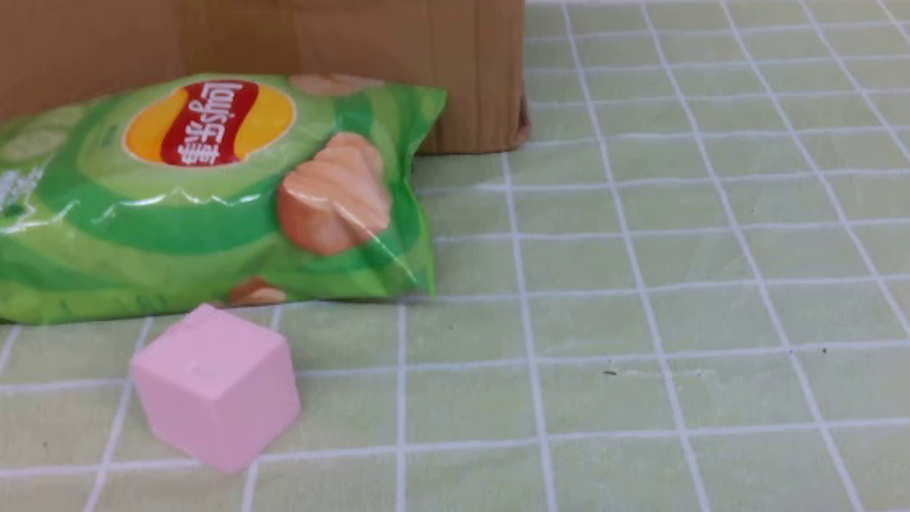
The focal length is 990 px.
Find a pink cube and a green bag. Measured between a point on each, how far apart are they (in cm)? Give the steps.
Pink cube: at (216, 384), depth ≈ 31.3 cm
Green bag: at (230, 191), depth ≈ 35.7 cm
Difference across the image ≈ 6.9 cm
Depth difference = 35.7 - 31.3 = 4.4 cm
Distance = sqrt(difference across the image^2 + depth difference^2) = sqrt(6.9^2 + 4.4^2) = 8.2 cm
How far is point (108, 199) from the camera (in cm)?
35.8
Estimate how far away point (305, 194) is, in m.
0.350
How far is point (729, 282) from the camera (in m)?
0.413
